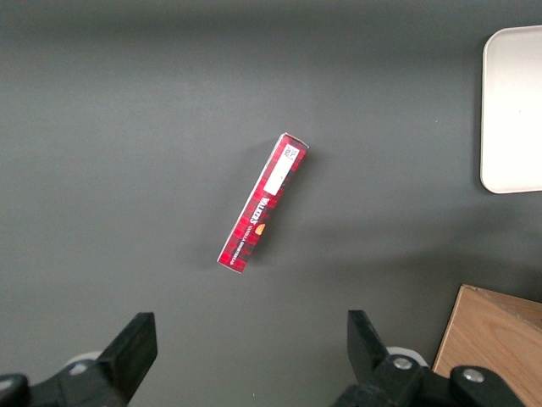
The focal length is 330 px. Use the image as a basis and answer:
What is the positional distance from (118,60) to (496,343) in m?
0.731

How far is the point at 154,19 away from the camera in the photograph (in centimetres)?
52.2

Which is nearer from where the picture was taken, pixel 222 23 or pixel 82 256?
pixel 222 23

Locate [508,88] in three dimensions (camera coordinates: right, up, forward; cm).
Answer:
(39.0, 19.7, 54.3)

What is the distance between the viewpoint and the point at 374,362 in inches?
4.10

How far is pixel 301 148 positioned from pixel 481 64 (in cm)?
34.0

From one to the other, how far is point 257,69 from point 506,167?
0.454 meters

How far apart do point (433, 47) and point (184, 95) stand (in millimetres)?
415

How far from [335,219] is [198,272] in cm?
25.9

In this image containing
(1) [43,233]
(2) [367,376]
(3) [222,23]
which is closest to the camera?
(2) [367,376]

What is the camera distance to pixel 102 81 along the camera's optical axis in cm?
53.5

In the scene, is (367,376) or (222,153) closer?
(367,376)

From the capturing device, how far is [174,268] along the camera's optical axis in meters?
0.579

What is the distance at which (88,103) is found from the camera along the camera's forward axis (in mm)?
539

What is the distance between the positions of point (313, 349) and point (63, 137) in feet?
1.880

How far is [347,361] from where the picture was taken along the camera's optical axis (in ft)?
2.021

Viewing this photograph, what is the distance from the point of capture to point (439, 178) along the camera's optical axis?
562 mm

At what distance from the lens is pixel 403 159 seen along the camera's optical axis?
0.556 metres

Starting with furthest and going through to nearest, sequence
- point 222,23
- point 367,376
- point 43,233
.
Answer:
1. point 43,233
2. point 222,23
3. point 367,376

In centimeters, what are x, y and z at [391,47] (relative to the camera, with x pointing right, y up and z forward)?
(19.2, 26.1, 53.1)

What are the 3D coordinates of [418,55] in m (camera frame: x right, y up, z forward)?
(0.237, 0.248, 0.534)

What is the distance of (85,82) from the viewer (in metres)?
0.535
